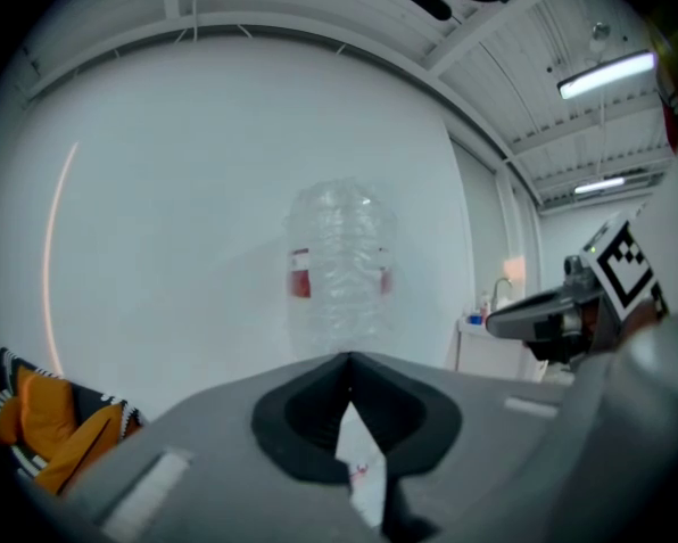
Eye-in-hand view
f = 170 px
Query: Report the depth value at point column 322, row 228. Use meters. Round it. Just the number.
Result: 0.37
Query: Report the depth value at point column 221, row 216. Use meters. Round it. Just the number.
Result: 0.48
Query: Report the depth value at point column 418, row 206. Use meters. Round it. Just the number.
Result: 0.82
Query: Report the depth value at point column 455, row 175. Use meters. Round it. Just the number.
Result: 1.03
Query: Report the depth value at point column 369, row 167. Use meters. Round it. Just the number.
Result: 0.72
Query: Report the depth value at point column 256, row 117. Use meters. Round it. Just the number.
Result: 0.53
